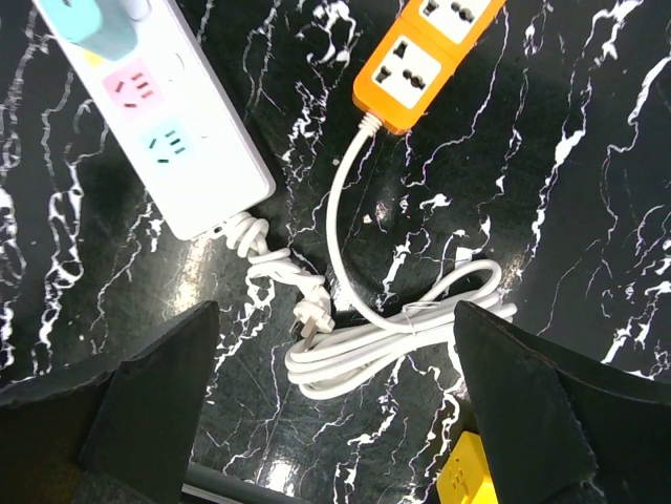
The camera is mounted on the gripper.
**Question:** If every pixel's x is replaced by the image width minus x, which side of the plug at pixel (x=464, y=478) does the socket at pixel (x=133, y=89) land on, left or right? Format: JSON
**Answer:** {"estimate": "right"}

**Question:** If a tool must reach the plug from the side not facing the socket, is that left or right, from the camera's view? Format: JSON
**Answer:** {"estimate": "right"}

**Question:** Rotate this image 180 degrees: would the plug then appear lower than the socket? Format: JSON
**Answer:** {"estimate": "no"}

